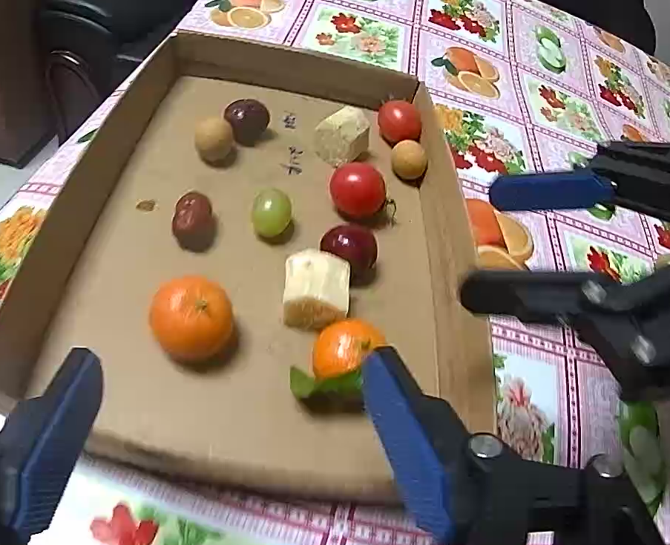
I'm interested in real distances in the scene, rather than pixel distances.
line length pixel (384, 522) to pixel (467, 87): 0.393 metres
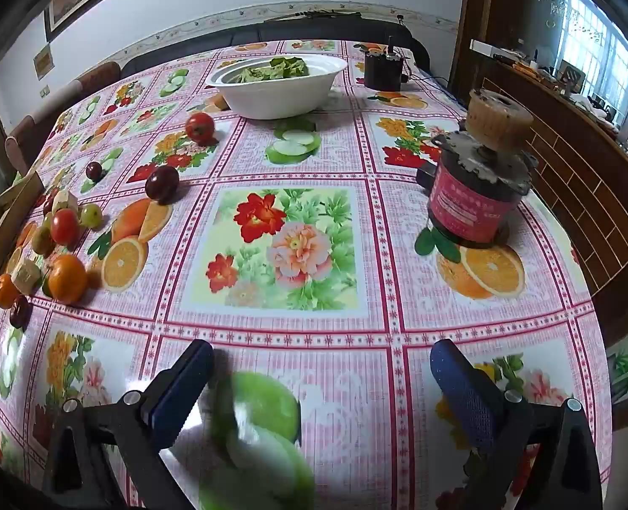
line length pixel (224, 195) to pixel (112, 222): 0.115 metres
